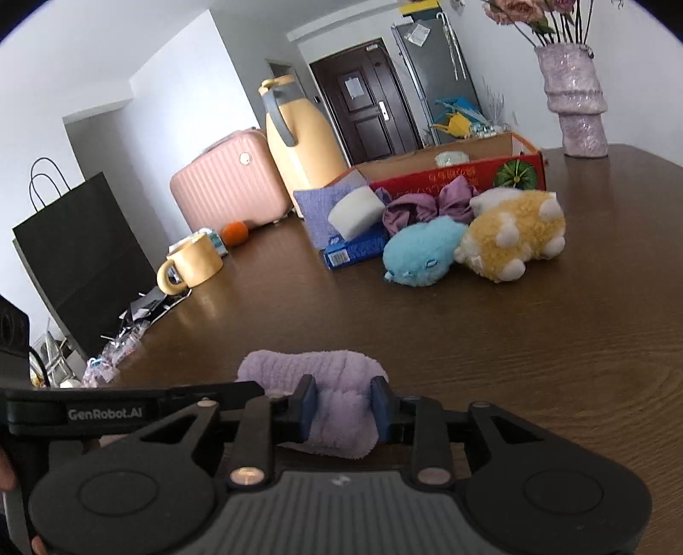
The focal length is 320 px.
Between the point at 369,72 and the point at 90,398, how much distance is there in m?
5.11

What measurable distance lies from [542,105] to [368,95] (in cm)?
379.4

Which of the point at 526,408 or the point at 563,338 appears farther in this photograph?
the point at 563,338

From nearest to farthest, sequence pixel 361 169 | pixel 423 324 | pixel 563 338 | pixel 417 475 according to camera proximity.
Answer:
pixel 417 475, pixel 563 338, pixel 423 324, pixel 361 169

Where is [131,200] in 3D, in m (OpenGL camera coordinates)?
(-2.751, 1.392, -3.313)

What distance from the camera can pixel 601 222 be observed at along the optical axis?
252 mm

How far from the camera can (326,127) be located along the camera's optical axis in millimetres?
582

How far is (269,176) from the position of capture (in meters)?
0.67

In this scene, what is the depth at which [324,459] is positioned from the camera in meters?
0.17

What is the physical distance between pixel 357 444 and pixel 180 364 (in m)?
0.28

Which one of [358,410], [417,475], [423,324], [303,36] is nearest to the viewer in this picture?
[417,475]

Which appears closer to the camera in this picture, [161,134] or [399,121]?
[161,134]

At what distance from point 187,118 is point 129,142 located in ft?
3.29

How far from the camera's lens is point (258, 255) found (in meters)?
0.57

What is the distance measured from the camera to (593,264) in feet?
0.69

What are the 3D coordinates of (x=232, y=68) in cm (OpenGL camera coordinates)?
(-102.1, 221.2, -221.4)

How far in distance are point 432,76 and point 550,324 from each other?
10.386ft

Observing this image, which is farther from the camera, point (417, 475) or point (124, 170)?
point (124, 170)

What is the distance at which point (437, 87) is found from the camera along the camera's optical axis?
2.41 meters

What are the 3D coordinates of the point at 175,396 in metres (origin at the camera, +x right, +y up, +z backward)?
(-0.073, -0.039, -0.121)

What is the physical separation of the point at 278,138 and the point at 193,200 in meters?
0.31

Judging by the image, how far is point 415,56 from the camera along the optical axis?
2.26 metres

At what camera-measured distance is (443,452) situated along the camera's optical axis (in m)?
0.07
